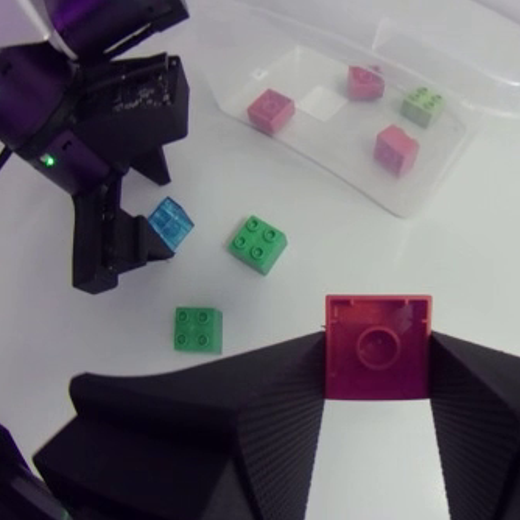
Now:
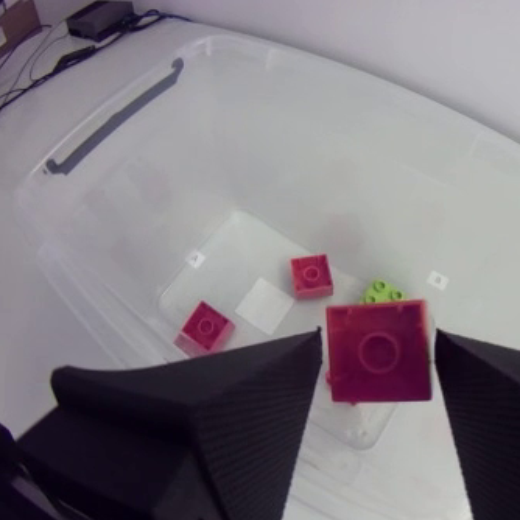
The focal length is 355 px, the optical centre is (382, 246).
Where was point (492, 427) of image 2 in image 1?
on the gripper
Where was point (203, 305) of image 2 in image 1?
[269, 91]
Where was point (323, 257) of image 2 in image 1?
[377, 67]
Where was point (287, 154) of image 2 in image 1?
out of view
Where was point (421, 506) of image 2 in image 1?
[457, 281]
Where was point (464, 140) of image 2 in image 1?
out of view
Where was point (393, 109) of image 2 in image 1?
out of view
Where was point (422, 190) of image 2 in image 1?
out of view
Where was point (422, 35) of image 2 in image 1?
out of view
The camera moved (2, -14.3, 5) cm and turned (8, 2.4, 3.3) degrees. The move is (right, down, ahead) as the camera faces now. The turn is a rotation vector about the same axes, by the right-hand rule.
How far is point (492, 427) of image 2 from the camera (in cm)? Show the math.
Same point in image 1: it moves with the camera, so can't triangulate
Estimated depth ≈ 7.3 cm
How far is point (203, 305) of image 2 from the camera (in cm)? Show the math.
Same point in image 1: (269, 91)
Lens distortion: too large to triangulate
Estimated depth ≈ 25.8 cm
